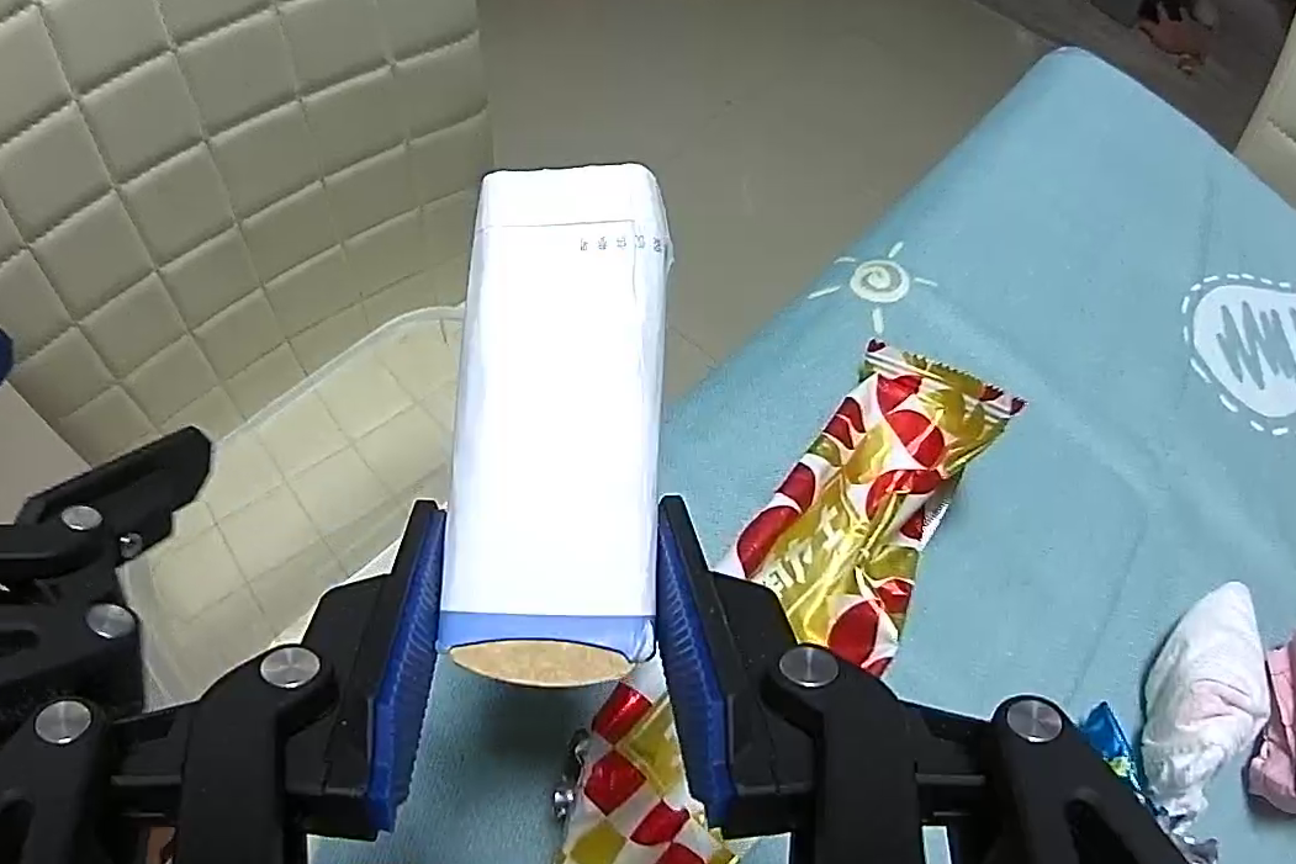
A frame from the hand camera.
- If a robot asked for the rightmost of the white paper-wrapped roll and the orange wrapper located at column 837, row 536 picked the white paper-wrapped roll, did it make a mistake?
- Yes.
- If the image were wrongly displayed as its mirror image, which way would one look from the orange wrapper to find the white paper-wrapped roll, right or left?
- Right.
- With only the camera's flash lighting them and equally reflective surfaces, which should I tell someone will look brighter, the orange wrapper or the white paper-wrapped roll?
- The white paper-wrapped roll.
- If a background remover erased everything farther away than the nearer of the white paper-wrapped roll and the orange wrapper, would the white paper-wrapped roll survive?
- Yes.
